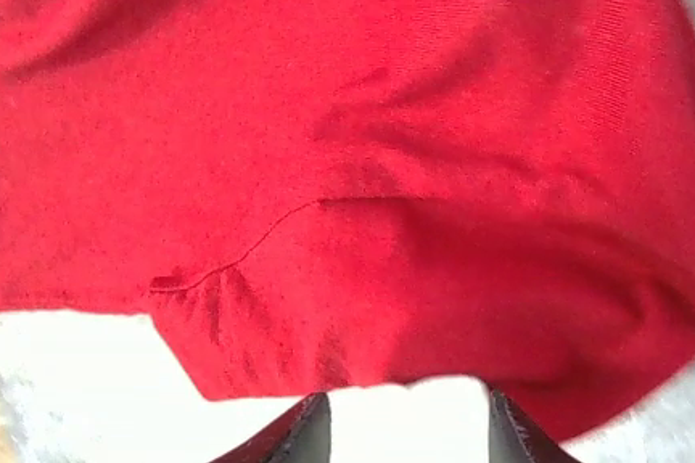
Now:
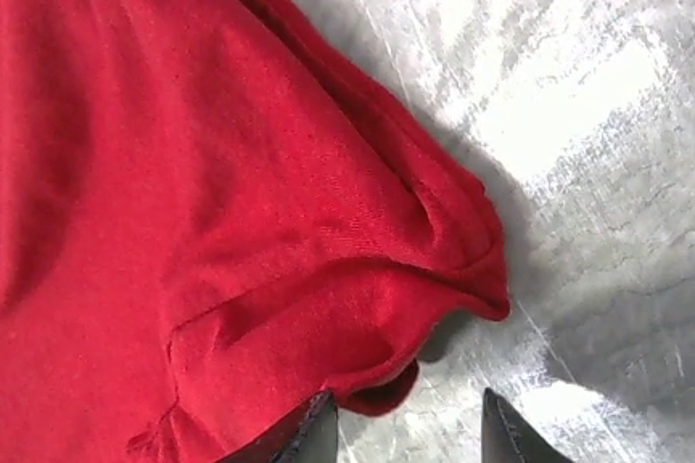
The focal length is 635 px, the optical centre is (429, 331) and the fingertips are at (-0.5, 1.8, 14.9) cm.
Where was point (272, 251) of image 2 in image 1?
[491, 172]
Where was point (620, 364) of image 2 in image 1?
out of view
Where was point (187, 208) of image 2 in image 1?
[394, 72]
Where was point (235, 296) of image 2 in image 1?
[415, 197]
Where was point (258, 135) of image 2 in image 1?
[554, 48]
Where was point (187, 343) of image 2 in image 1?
[335, 221]
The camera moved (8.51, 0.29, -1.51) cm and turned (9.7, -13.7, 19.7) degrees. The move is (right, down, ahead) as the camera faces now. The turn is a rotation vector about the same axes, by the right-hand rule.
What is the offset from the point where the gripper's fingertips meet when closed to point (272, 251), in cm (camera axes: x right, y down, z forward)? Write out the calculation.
Match in image 1: (491, 172)
Lens distortion: small
Without the rotation = (491, 172) rotated by (-9.7, 13.7, -19.7) degrees = (603, 239)
Disparity in x = 603 - 272 = 331 px
Pixels from centre = 603 - 429 = 174 px
Depth = (focal length * move right - pixels from centre * move ahead) / disparity = (635 * 8.51 - 174 * (-1.51)) / 331 = (5403.85 - (-262.74)) / 331 = 5666.59 / 331 = 17.1 cm
Right of the camera = (x - centre x) * depth / focal length = (272 - 429) * 17.1 / 635 = -4.2 cm
Down from the camera = (y - centre y) * depth / focal length = (251 - 331) * 17.1 / 635 = -2.2 cm
Offset = (right, down, depth) - fingertips = (-4.2, -2.2, 17.1) - (-0.5, 1.8, 14.9) = (-3.7, -4.0, 2.2) cm
Between the fingers? no
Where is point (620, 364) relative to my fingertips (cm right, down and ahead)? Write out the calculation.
Match in image 1: out of view, so can't triangulate
Depth ≈ 14.3 cm
Right of the camera = (x - centre x) * depth / focal length = (620 - 429) * 14.3 / 635 = 4.3 cm
Down from the camera = (y - centre y) * depth / focal length = (364 - 331) * 14.3 / 635 = 0.7 cm
Offset = (right, down, depth) - fingertips = (4.3, 0.7, 14.3) - (-0.5, 1.8, 14.9) = (4.8, -1.1, -0.6) cm
Between the fingers? maybe
